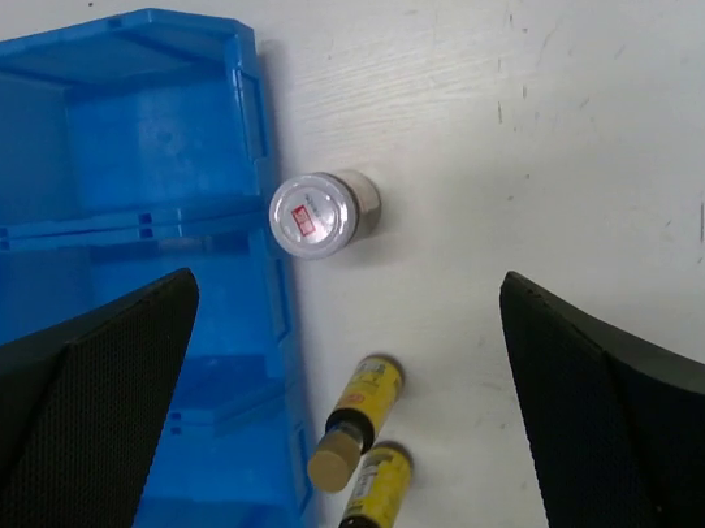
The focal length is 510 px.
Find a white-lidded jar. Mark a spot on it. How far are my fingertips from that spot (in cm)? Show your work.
Where the fingertips would meet: at (346, 280), depth ≈ 14.9 cm
White-lidded jar: at (323, 212), depth ≈ 35.2 cm
Forward = object depth - fingertip depth = 35.2 - 14.9 = 20.3 cm
Right of the fingertips ≈ -2.5 cm
Down from the fingertips ≈ -2.4 cm
Distance = √(forward² + right² + down²) = √(20.3² + (-2.5)² + (-2.4)²) = 20.6 cm
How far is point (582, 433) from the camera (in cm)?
9.3
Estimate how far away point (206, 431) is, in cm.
37.8
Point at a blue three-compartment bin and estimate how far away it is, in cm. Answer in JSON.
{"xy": [115, 145], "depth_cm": 49.3}
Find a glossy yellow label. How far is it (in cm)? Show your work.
Position in the image: (372, 392)
Edge pixels: (351, 379), (393, 403)
Span in pixels = √((393 - 351)² + (403 - 379)²) = 48 px
Actual span ≈ 3.8 cm
Distance = focal length · actual span / span in pixels = 510 · 3.8 / 48 = 40.4 cm
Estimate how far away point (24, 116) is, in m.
0.458
